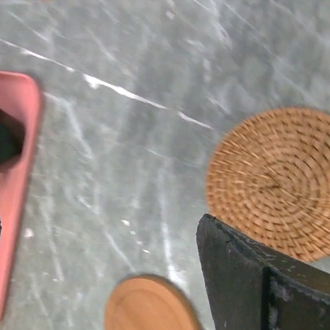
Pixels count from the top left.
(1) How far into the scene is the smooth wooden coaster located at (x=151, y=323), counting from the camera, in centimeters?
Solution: about 27.1 centimeters
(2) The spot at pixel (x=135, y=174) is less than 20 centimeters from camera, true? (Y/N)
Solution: N
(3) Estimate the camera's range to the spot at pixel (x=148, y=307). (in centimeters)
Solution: about 27.3 centimeters
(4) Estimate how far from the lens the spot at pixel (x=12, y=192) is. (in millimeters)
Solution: about 382 millimeters
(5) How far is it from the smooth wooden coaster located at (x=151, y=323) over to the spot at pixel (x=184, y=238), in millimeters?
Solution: about 73 millimeters
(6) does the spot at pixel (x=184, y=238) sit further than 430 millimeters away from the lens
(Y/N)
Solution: N
